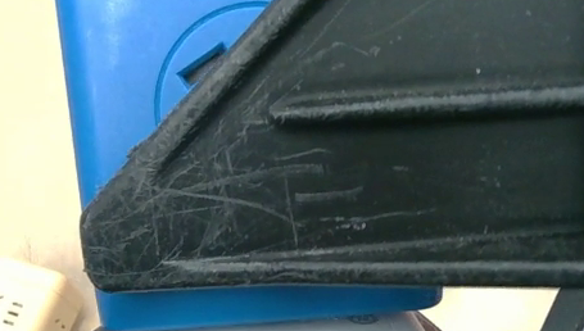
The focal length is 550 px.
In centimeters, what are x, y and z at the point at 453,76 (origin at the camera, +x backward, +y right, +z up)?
(-6.8, 2.0, 1.1)

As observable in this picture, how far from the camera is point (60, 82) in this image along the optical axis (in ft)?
1.835

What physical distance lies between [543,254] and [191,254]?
0.149 feet

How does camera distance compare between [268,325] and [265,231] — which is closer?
[265,231]

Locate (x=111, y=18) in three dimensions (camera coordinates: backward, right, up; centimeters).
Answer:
(-8.0, -2.5, 2.0)

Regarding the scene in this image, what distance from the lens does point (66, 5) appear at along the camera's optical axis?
0.081 metres

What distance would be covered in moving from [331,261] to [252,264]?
1.1cm

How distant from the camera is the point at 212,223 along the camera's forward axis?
0.074m

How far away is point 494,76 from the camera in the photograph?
67 millimetres

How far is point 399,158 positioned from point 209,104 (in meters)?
0.025

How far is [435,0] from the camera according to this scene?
6.8 centimetres

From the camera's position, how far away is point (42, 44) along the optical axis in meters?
0.584

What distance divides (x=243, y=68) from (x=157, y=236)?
0.025 metres

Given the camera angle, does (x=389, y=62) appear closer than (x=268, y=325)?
Yes

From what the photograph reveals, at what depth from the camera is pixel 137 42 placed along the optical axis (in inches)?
3.18

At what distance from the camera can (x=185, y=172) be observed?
2.92 inches

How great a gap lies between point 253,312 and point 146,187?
0.027m

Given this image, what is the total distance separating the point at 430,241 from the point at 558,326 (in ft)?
1.526

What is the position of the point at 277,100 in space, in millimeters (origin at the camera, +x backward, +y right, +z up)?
(-71, -2, 8)

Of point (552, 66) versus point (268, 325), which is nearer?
point (552, 66)

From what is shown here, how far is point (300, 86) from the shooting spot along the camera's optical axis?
2.78 inches
